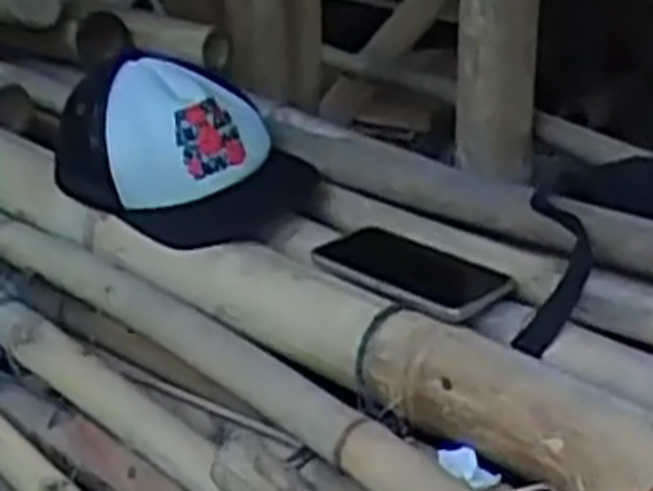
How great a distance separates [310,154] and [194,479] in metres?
0.35

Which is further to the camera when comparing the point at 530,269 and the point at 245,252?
the point at 245,252

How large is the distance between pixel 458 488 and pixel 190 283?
0.33m

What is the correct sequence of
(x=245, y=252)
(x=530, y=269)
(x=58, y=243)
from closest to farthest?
1. (x=530, y=269)
2. (x=245, y=252)
3. (x=58, y=243)

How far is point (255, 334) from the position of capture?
2.936 feet

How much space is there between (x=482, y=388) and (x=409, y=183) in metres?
0.25

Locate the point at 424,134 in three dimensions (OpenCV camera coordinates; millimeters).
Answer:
(189, -213, 2136)

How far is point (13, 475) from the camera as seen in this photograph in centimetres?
88.8

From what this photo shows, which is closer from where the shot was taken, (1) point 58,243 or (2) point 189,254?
(2) point 189,254

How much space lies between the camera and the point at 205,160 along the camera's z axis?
39.22 inches

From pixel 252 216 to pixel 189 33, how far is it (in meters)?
0.40

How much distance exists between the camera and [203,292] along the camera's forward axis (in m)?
0.93

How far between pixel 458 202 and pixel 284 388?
0.23 meters

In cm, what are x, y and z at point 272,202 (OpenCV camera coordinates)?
(-4.7, -3.8, 97.1)

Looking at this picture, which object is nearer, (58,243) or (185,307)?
(185,307)

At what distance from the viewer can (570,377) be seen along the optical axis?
0.77 metres

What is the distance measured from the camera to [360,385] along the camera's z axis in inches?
33.03

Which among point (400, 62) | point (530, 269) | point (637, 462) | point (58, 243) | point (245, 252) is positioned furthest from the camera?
point (400, 62)

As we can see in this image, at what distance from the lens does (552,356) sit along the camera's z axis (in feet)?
2.61

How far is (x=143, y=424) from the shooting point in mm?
858

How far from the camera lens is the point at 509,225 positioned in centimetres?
91.1

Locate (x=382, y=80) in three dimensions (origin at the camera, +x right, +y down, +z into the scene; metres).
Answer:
(0.085, -0.247, 1.672)

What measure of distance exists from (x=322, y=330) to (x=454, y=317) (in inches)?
4.15
